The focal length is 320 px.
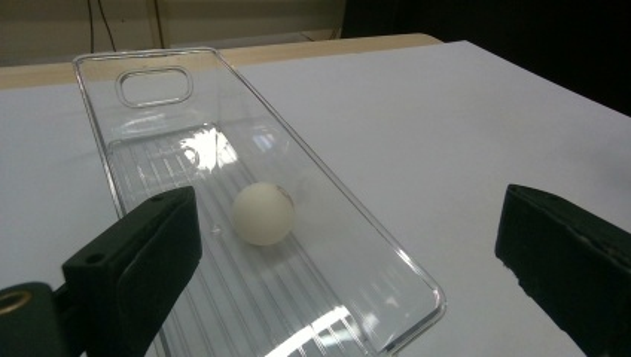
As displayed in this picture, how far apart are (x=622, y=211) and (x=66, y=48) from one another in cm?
160.7

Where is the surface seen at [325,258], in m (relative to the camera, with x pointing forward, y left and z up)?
(0.222, -0.006, -0.054)

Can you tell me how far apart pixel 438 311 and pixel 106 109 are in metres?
0.27

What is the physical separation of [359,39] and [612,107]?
0.55 meters

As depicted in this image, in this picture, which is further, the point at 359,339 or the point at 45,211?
the point at 45,211

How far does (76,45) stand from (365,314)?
150.1 centimetres

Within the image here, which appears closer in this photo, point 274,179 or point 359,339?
point 359,339

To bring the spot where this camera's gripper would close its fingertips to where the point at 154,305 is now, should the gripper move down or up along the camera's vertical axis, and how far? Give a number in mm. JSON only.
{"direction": "down", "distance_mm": 19}

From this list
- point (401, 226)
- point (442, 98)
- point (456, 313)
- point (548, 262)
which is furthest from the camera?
point (442, 98)

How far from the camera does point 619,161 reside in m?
0.39

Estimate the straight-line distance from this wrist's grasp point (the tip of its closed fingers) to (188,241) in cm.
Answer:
5.3

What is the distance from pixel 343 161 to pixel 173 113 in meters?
0.16

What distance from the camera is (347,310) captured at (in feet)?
0.64

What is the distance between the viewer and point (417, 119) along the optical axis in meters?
0.38

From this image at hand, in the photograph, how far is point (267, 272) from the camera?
0.21 m

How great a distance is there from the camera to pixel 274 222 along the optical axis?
19.8 cm

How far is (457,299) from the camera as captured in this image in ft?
0.70

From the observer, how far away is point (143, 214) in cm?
7.3

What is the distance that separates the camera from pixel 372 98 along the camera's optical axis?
40.1cm

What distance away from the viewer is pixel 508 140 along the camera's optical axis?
381mm

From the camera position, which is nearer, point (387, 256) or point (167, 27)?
point (387, 256)

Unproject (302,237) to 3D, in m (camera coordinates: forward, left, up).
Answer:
(0.231, 0.009, -0.042)

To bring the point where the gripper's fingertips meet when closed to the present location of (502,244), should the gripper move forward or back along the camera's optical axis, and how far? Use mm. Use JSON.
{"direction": "back", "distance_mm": 26}

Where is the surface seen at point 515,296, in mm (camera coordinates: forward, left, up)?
(223, -139, -82)

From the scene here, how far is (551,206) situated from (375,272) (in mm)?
155

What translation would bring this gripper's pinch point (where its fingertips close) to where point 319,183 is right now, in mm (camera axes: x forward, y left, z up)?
(160, 7, 3)

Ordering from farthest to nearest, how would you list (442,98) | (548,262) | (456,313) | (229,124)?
(442,98)
(229,124)
(456,313)
(548,262)
